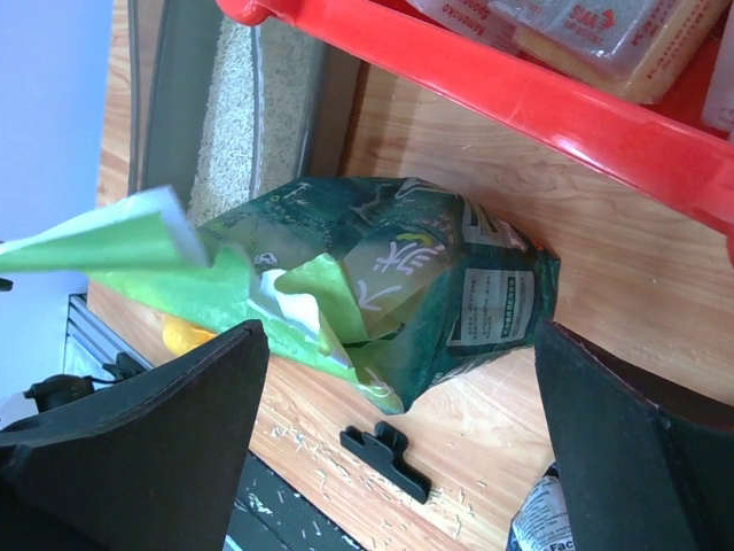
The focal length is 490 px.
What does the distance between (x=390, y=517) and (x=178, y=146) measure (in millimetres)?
459

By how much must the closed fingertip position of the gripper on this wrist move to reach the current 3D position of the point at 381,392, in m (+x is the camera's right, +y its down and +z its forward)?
(0.002, 0.031, 0.055)

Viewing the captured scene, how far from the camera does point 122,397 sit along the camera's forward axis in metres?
0.090

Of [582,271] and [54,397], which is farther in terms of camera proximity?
[54,397]

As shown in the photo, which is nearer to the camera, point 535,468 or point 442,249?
point 442,249

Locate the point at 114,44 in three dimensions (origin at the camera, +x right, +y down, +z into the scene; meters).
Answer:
(-0.374, -0.344, 0.751)

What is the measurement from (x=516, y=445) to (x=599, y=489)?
0.924ft

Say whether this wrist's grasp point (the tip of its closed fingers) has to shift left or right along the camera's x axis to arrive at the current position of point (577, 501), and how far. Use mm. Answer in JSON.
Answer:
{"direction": "right", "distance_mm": 44}

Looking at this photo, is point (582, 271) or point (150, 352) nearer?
point (582, 271)

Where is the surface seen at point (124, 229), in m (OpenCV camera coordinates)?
(-0.087, -0.017, 0.184)

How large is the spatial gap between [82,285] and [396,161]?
0.736m

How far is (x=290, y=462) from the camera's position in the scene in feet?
1.736

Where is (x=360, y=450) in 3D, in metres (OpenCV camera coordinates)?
(-0.005, 0.159, 0.448)

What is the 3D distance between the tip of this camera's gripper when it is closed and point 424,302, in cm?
7.6

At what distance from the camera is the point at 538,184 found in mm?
338

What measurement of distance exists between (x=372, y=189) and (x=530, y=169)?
116mm

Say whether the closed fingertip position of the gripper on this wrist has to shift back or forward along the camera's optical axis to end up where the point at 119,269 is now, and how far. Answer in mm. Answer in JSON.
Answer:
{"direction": "forward", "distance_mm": 47}

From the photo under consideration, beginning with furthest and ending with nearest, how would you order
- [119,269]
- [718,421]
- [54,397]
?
[54,397]
[119,269]
[718,421]

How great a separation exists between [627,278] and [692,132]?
0.247 metres

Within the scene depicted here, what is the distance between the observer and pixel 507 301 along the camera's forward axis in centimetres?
28.5

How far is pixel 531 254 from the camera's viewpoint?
1.039ft

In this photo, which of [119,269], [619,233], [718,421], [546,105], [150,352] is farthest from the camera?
[150,352]

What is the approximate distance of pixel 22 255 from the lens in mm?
187

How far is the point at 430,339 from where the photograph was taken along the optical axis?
0.227 metres

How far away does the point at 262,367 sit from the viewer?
0.147m

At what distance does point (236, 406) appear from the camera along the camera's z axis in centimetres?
12.4

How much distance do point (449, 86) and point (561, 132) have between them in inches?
1.23
